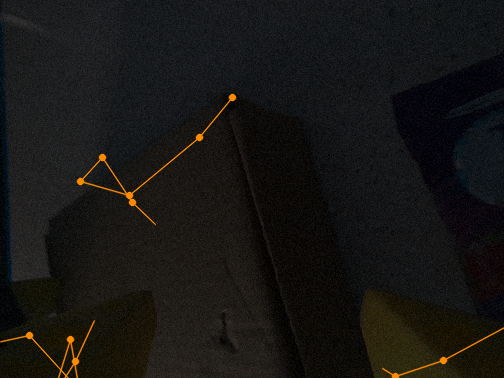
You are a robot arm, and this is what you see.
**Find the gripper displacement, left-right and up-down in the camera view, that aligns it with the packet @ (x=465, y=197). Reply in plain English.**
7.6 cm to the right and 2.1 cm up in the end effector's frame.

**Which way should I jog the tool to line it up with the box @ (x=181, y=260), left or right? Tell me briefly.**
Left, as far as I can tell.

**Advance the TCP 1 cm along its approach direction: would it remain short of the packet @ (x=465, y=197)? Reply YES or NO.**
YES

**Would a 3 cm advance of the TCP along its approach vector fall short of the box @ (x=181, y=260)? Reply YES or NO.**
YES

